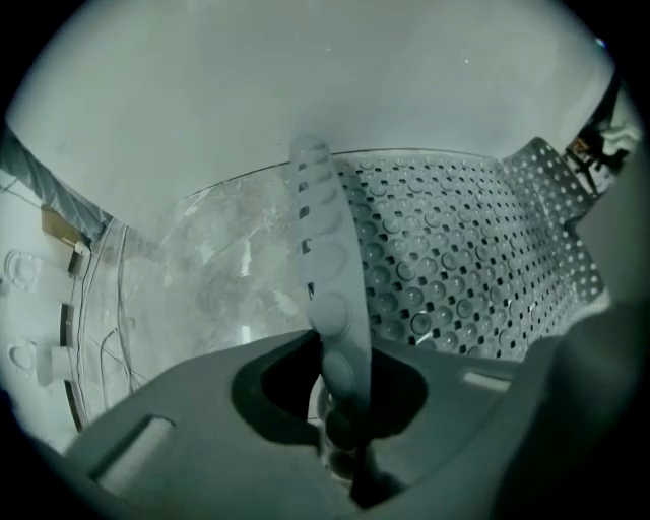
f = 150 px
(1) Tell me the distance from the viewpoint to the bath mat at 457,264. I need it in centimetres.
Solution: Roughly 13.9 centimeters.
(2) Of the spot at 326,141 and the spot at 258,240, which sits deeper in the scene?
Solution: the spot at 326,141
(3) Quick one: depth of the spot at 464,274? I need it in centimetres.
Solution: Looks like 13.4 centimeters.
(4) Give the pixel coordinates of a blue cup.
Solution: I don't see a blue cup.
